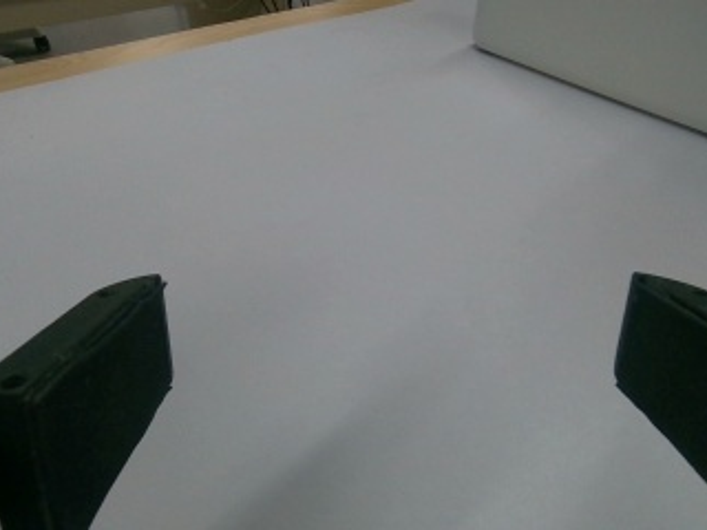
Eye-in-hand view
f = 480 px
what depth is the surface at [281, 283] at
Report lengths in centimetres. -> 20.1cm
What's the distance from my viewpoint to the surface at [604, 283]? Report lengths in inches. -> 8.6in
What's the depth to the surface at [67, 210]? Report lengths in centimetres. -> 22.5cm
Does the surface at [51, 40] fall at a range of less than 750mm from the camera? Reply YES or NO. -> NO
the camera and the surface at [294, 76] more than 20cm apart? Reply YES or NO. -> YES
